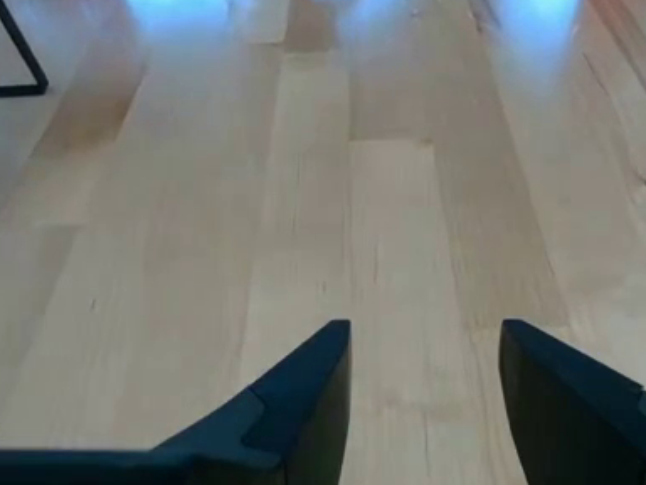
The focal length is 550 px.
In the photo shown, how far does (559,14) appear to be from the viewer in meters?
0.397

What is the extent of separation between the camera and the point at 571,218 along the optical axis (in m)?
0.267

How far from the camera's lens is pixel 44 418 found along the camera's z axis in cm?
22.5

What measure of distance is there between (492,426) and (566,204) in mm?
130

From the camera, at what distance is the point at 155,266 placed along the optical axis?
27.1 centimetres

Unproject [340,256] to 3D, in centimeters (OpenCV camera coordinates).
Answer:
(0.9, 0.7, 26.4)

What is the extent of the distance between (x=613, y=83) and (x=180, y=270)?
0.289 metres

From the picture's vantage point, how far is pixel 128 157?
12.87 inches

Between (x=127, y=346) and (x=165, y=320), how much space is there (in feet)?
0.062

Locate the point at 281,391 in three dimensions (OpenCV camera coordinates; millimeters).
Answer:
(-5, 20, 73)

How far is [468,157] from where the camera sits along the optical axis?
0.992 ft

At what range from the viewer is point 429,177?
0.294 meters

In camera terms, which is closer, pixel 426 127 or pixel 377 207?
pixel 377 207

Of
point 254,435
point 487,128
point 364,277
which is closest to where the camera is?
point 254,435

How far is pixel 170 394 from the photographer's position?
22.6cm

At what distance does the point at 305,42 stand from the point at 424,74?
0.094 m

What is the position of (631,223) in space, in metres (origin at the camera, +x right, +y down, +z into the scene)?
(0.156, -0.010, 0.260)

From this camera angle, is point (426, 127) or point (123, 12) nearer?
point (426, 127)

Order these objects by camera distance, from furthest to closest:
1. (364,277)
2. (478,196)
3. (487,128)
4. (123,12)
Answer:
1. (123,12)
2. (487,128)
3. (478,196)
4. (364,277)

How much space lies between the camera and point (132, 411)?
0.223 metres

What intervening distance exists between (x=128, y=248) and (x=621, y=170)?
263mm

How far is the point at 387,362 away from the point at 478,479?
0.187ft

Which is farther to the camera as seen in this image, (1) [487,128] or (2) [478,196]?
(1) [487,128]
